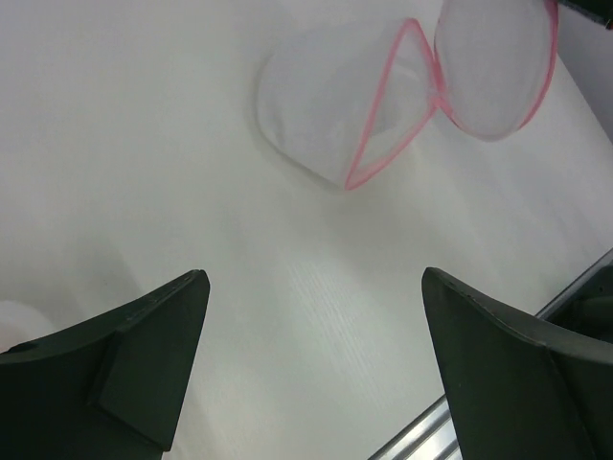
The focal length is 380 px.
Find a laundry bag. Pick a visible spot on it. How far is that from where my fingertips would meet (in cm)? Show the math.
Where the fingertips would meet: pixel (313, 278), depth ≈ 14.9 cm
Laundry bag: pixel (348, 91), depth ≈ 45.8 cm
Forward = object depth − fingertip depth = 45.8 − 14.9 = 30.9 cm
Right of the fingertips ≈ 4.4 cm
Down from the fingertips ≈ -19.0 cm
Total distance = √(forward² + right² + down²) = √(30.9² + 4.4² + (-19.0)²) = 36.5 cm
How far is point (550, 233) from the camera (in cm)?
51.4
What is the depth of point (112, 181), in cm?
35.0
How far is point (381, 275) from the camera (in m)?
0.416
